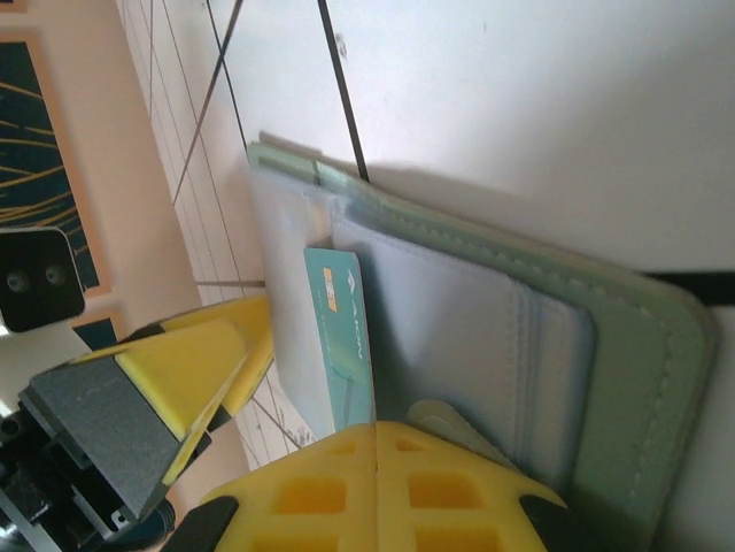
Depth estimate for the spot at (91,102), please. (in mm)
562 millimeters
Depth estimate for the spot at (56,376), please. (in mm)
148 millimeters
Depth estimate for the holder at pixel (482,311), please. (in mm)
74 millimeters
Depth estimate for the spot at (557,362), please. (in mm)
62 millimeters
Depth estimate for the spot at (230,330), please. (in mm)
165 millimeters
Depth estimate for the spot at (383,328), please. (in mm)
106 millimeters
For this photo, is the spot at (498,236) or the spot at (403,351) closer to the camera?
the spot at (498,236)
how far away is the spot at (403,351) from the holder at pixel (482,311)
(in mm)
30 millimeters
